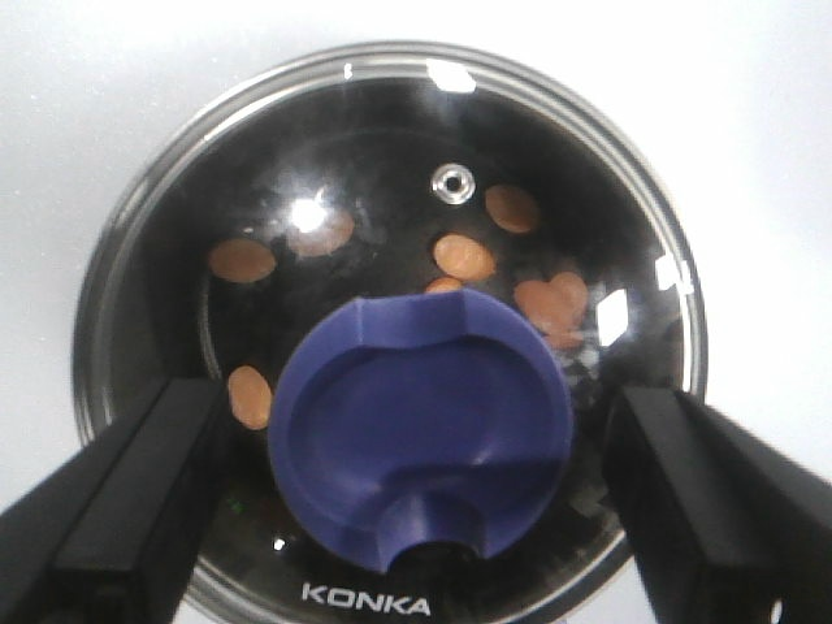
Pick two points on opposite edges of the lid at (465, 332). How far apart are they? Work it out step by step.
Real span ~ 17.0 cm
Edge pixels: (77, 332), (703, 332)
Span in the image = 703 - 77 = 626 px
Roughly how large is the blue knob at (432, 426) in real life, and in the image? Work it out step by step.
Real span ~ 6.1 cm
Edge pixels: (270, 448), (570, 408)
Span in the image = sqrt((570 - 270)**2 + (448 - 408)**2) = 303 px
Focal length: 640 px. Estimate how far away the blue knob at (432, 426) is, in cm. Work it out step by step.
Distance = focal length * real span / span in the image = 640 * 6.1 / 303 = 12.9 cm
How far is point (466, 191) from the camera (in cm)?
25.1
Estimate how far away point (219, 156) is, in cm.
16.8
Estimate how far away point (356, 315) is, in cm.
12.6
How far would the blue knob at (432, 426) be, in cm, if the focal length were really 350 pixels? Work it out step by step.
Distance = focal length * real span / span in the image = 350 * 6.1 / 303 = 7.0 cm
